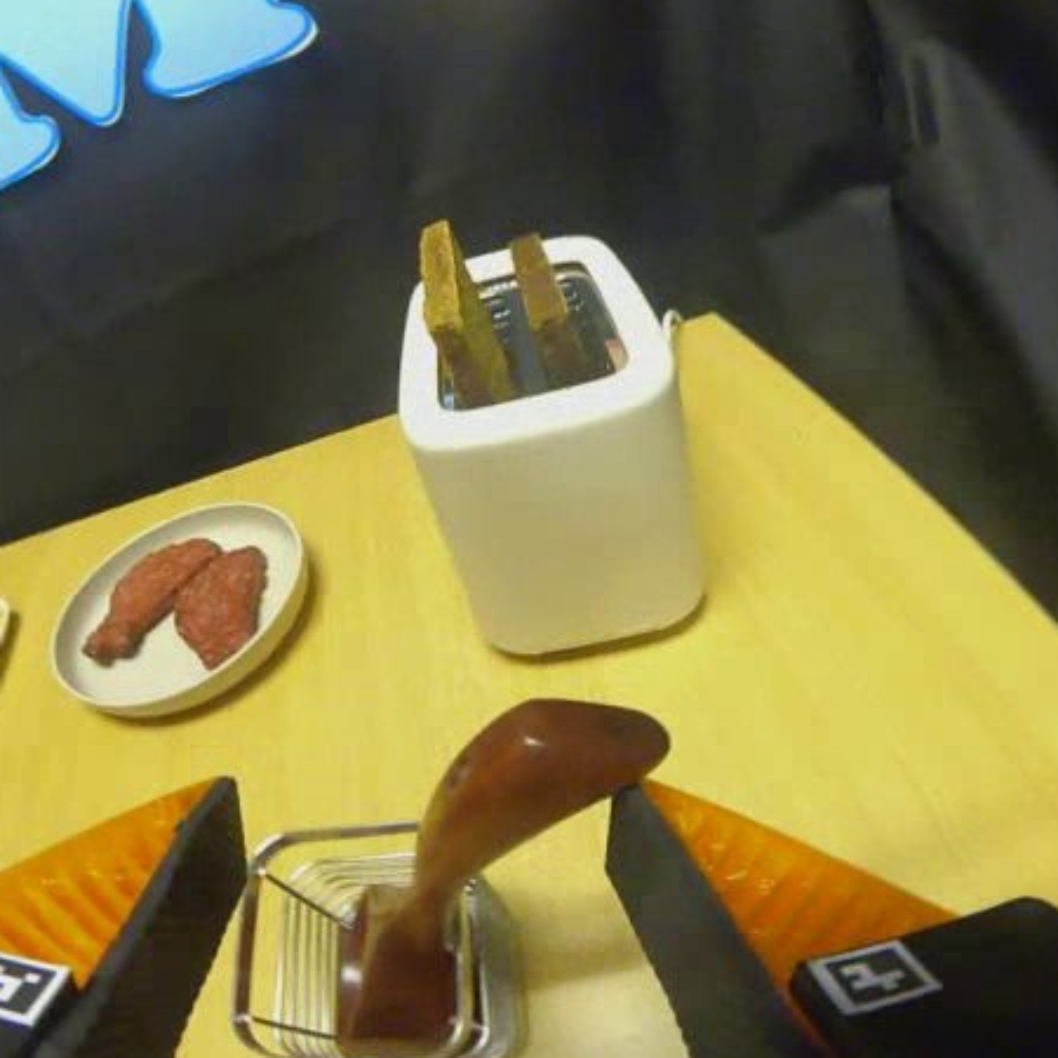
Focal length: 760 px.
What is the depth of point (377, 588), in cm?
45.4
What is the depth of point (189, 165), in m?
0.575
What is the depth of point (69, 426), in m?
0.680
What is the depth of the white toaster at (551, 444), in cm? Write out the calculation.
Actual size ≈ 10.5 cm
Endpoints: (420, 473), (682, 417)
Apparent size = √((682 - 420)² + (473 - 417)²) = 268 px
Distance from the camera = focal length × actual size / apparent size = 760 × 10.5 / 268 = 29.8 cm
